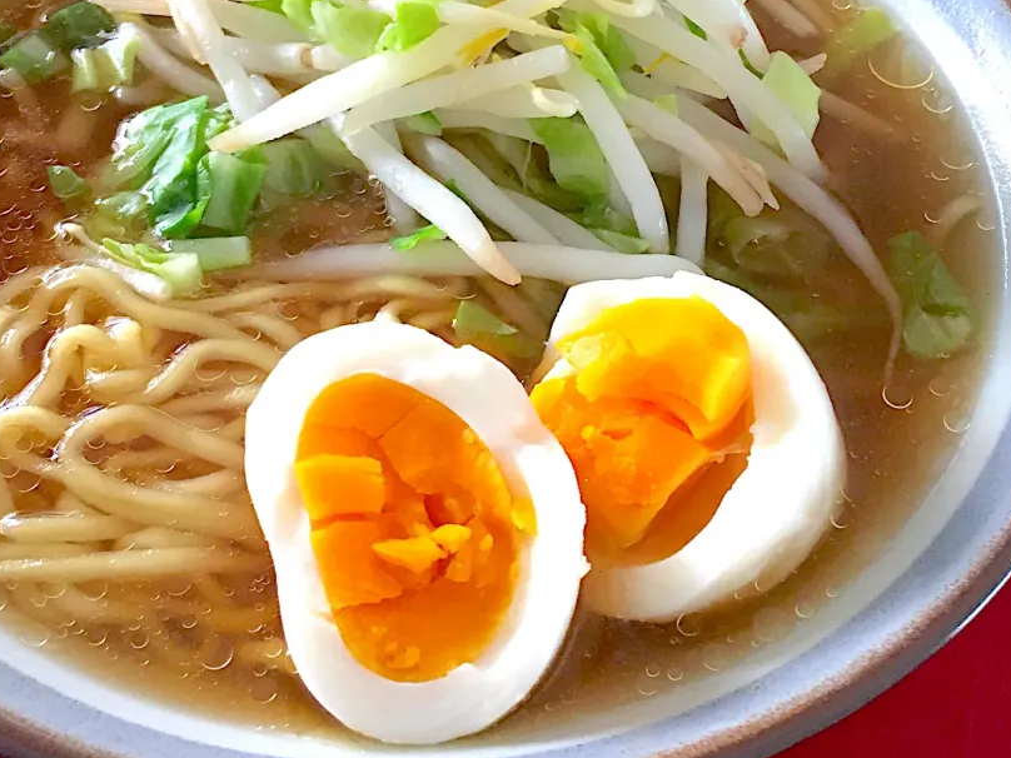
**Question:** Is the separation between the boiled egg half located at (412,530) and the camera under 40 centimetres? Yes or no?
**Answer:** yes

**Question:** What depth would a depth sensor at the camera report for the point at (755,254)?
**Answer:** 28.3 centimetres

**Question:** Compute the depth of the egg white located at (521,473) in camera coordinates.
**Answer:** 23.3 centimetres

